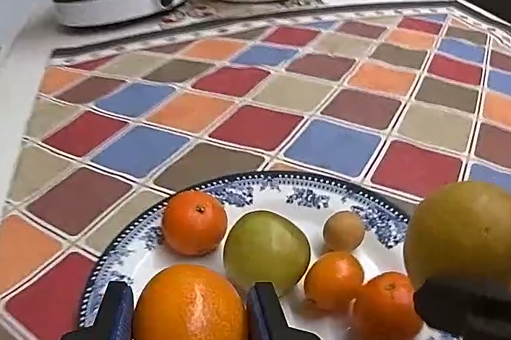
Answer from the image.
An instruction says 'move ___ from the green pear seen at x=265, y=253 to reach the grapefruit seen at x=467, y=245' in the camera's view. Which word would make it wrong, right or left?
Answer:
Left
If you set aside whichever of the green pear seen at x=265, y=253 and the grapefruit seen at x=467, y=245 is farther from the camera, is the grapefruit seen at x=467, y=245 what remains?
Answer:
Yes
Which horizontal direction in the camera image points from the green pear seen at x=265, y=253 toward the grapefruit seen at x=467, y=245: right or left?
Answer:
Right
